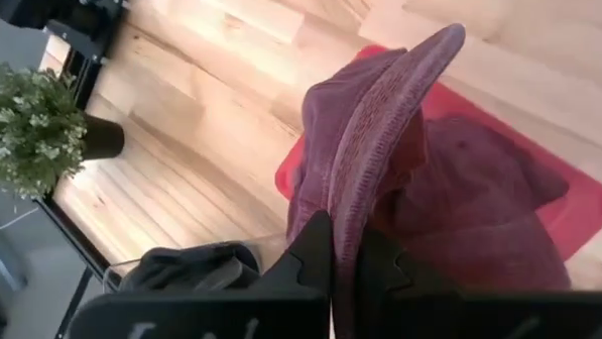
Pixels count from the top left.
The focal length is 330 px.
[request] What's the spatial distance between the point at (499, 104) and the point at (542, 31)? Answer in metres. Digits only.
[reply] 0.080
[request] the depth at the point at (116, 199)? Answer in metres. Digits only.
[reply] 0.589
[request] Is distance camera to the point at (136, 109) smaller than 1m? Write 1 for yes and 0 for no.
[reply] 1
[request] If I drew a straight line from the point at (67, 31) to the point at (260, 123), how long would it be? Answer in metres. Digits only.
[reply] 0.454
[request] Which has the larger distance to the camera, the point at (542, 31) or the point at (67, 31)?
[reply] point at (67, 31)
[request] In this image, which is closer: the point at (565, 75) or the point at (260, 123)?
[reply] point at (565, 75)
